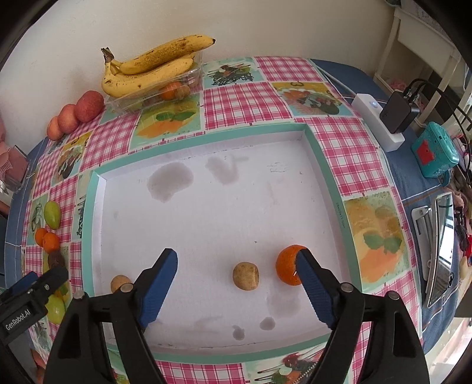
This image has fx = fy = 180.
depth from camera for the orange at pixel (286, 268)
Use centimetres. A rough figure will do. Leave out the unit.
14
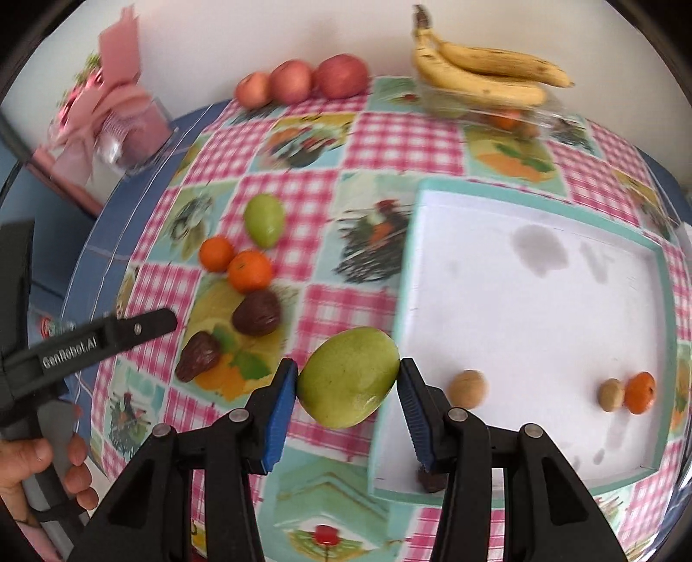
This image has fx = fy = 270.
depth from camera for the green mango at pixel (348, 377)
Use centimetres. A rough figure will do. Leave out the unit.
10
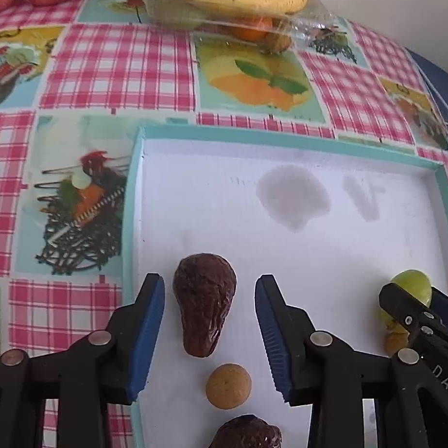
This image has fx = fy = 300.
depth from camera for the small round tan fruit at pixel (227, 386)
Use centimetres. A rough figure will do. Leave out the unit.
13
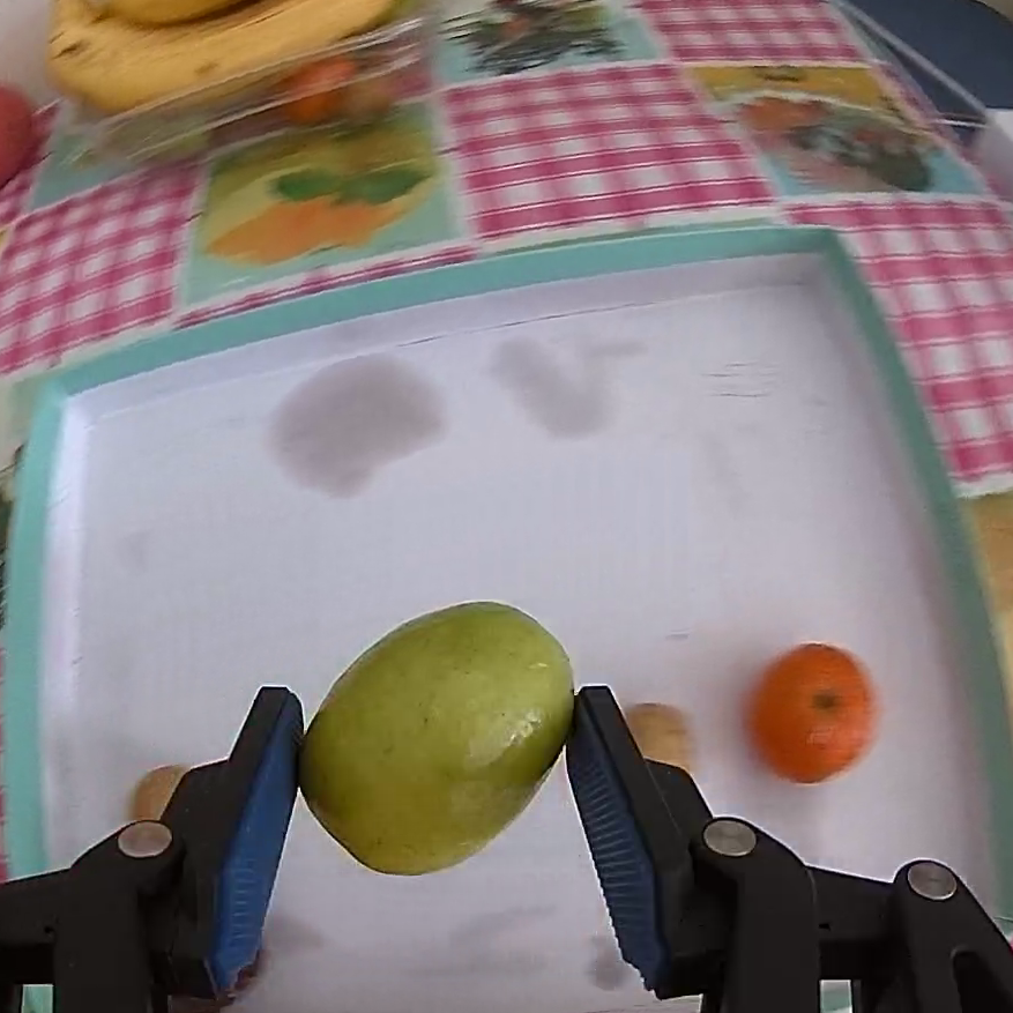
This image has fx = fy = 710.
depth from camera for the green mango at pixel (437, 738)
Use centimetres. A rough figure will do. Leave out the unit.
10
